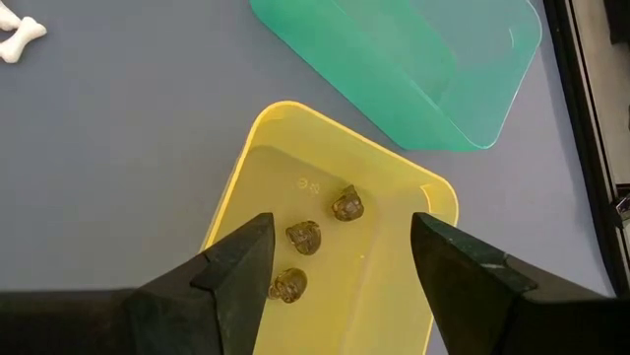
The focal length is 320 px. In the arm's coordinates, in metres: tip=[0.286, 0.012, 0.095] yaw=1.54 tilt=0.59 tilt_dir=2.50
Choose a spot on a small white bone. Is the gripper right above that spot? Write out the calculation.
Small white bone: pixel (31, 30)
Going straight down, the gripper lands at: (273, 224)
Gap right in the picture ≈ -0.127 m
Gap up in the picture ≈ 0.097 m
Picture right, in the arm's axes = (cos(yaw), sin(yaw)) = (cos(1.54), sin(1.54)) = (0.031, 1.000)
Picture up, in the arm's axes = (-sin(yaw), cos(yaw)) = (-1.000, 0.031)
Move = gap right × picture right + gap up × picture up = -0.127 × (0.031, 1.000) + 0.097 × (-1.000, 0.031) = (-0.101, -0.124) m
Target = tip + move = (0.286, 0.012) + (-0.101, -0.124) = (0.185, -0.112) m
Length of the move = √((-0.101)² + (-0.124)²) = 0.160 m
Lined up (within 0.02 m)? 0.160 ≥ 0.02, so no
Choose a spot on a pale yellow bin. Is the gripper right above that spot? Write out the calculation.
Pale yellow bin: pixel (359, 314)
Going straight down, the gripper lands at: (273, 224)
Gap right in the picture ≈ 0.058 m
Gap up in the picture ≈ -0.059 m
Picture right, in the arm's axes = (cos(yaw), sin(yaw)) = (cos(1.54), sin(1.54)) = (0.031, 1.000)
Picture up, in the arm's axes = (-sin(yaw), cos(yaw)) = (-1.000, 0.031)
Move = gap right × picture right + gap up × picture up = 0.058 × (0.031, 1.000) + (-0.059) × (-1.000, 0.031) = (0.061, 0.056) m
Target = tip + move = (0.286, 0.012) + (0.061, 0.056) = (0.347, 0.068) m
Length of the move = √(0.061² + 0.056²) = 0.083 m
Lined up (within 0.02 m)? 0.083 ≥ 0.02, so no
